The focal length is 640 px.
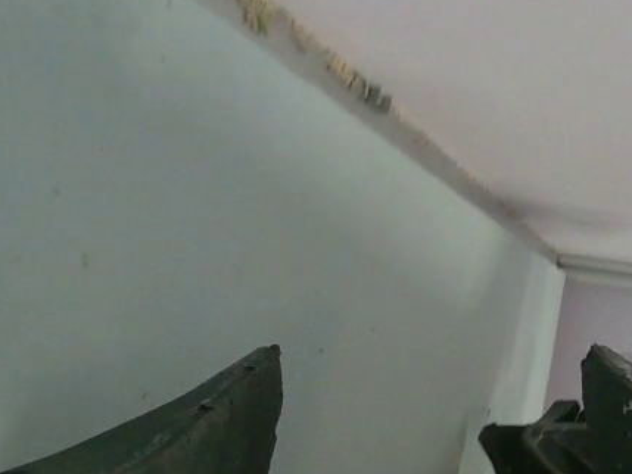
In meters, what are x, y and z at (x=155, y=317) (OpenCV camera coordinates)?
(-0.037, 0.020, 0.161)

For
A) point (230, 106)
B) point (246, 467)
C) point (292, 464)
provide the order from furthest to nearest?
1. point (292, 464)
2. point (230, 106)
3. point (246, 467)

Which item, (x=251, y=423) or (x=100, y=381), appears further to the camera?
(x=100, y=381)

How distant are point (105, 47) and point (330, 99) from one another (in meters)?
0.090

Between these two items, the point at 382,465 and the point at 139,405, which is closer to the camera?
the point at 139,405

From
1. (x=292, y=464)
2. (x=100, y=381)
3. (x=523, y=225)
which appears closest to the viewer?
(x=100, y=381)

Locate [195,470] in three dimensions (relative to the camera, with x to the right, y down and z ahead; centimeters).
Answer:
(-1.7, 3.4, 9.4)

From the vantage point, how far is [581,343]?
2.418 ft

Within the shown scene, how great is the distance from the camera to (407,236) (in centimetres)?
28.6

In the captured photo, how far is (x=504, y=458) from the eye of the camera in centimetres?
38.6

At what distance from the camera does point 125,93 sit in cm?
14.5

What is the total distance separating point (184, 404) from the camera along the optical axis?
10.8 centimetres

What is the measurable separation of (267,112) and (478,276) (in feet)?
0.793

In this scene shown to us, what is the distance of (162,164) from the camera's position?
0.513 feet

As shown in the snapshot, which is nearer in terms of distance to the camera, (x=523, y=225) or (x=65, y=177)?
(x=65, y=177)

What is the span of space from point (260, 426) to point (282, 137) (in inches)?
3.80

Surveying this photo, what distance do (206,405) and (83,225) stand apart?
2.13 inches

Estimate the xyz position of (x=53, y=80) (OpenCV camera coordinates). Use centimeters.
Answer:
(-4.8, -2.9, 13.1)

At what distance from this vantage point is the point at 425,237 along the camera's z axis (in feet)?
1.004

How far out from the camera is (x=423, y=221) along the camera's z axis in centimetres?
30.1

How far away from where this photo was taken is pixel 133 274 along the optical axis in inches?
6.03

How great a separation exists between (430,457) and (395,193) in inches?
6.86

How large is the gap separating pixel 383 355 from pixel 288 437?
0.249 ft
